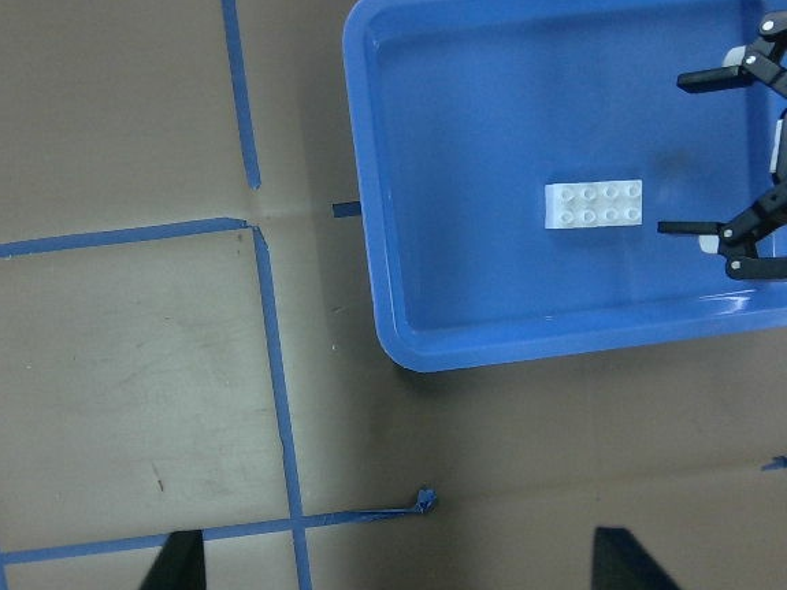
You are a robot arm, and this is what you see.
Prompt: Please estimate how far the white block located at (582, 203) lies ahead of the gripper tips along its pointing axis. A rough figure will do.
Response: 310 mm.

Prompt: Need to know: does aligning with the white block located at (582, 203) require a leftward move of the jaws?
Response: No.

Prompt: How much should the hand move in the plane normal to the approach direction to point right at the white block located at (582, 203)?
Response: Right by 150 mm, up by 98 mm.

